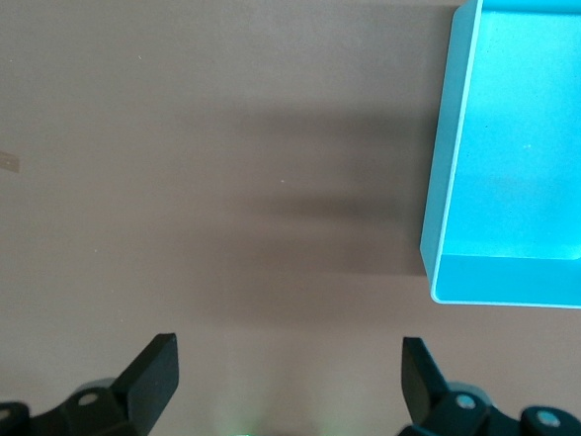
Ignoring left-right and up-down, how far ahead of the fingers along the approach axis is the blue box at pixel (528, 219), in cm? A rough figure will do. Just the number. 33
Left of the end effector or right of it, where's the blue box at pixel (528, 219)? right
